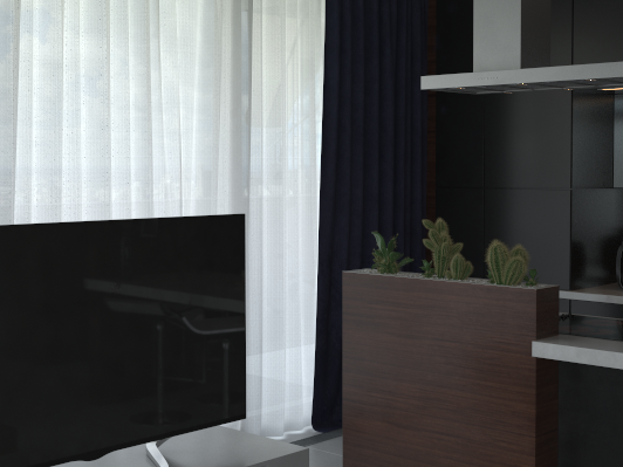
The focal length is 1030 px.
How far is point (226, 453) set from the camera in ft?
11.3

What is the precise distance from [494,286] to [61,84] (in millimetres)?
2024

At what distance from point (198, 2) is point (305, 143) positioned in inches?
38.9

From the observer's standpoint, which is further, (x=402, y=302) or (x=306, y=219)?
(x=306, y=219)

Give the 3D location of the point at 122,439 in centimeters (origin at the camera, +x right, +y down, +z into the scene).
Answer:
(-58, 63, 319)

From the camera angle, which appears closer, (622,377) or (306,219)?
(622,377)

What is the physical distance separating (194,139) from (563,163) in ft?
6.70

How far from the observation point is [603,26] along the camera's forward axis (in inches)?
215

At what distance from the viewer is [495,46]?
4.53 meters

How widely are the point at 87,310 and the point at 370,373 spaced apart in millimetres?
1912

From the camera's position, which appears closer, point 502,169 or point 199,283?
point 199,283

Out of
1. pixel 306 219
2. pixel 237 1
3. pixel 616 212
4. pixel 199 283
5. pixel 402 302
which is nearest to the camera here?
pixel 199 283

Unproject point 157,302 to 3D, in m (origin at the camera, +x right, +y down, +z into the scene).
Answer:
(-0.48, 0.22, 3.26)

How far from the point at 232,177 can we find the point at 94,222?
2.22 m

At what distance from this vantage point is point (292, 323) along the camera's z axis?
5611mm

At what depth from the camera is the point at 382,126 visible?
600 cm

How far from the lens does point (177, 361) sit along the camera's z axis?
3331 millimetres

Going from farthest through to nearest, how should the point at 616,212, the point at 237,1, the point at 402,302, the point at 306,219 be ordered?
the point at 616,212
the point at 306,219
the point at 237,1
the point at 402,302

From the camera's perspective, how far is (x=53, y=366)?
9.85 ft

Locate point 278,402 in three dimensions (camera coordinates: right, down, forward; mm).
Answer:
(-176, 895, 5523)

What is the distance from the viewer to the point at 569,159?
18.5 ft

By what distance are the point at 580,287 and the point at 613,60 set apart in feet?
4.16

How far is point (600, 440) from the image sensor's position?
13.5 ft
